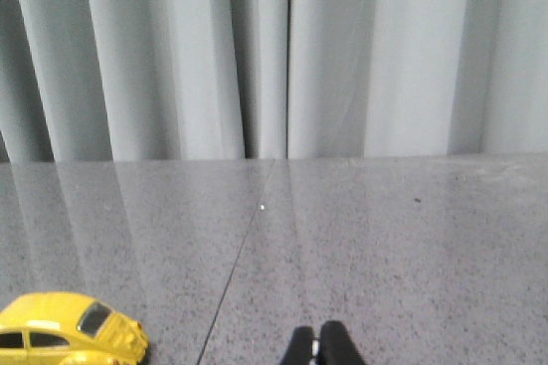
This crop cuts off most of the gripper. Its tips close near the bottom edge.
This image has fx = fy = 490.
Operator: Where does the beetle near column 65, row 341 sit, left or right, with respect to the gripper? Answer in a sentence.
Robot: The lateral correction needed for the beetle near column 65, row 341 is to the left.
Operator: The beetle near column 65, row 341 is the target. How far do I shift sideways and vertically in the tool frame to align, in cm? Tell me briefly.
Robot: It's 13 cm to the left and 7 cm down.
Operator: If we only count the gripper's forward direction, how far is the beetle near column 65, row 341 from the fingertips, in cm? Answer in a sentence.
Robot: For the fingertips to be even with the beetle near column 65, row 341, the arm must advance 11 cm.
